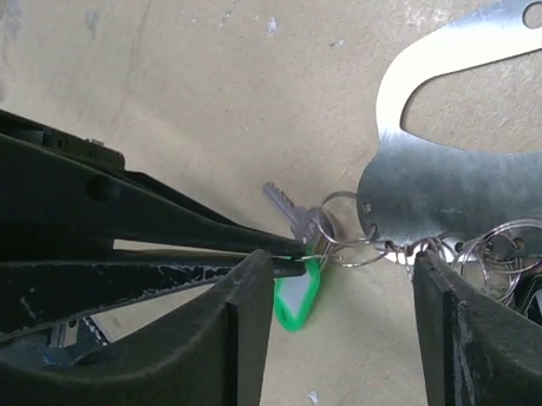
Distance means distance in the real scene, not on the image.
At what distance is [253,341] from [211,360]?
0.03 meters

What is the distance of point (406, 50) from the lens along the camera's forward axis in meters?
0.18

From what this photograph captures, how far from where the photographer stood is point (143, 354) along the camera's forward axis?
0.08 meters

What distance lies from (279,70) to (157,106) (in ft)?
0.30

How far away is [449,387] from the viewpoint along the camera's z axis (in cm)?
9.5

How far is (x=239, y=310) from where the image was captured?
0.10 m

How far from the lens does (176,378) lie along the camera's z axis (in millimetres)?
68

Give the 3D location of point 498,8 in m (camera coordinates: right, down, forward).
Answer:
(0.073, -0.062, 0.155)

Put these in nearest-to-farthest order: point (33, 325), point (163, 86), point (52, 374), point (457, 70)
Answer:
point (52, 374)
point (33, 325)
point (457, 70)
point (163, 86)

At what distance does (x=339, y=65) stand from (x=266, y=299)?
0.352ft

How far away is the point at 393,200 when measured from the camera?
7.44 inches

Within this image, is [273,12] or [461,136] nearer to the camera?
[461,136]

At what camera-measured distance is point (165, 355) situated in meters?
0.08

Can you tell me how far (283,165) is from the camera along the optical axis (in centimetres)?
22.7

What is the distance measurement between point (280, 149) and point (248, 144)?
0.02m

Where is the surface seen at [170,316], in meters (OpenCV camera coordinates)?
(-0.018, 0.021, 0.099)

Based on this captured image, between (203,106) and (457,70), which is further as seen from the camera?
(203,106)

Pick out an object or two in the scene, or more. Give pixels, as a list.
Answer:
- split rings [500, 241]
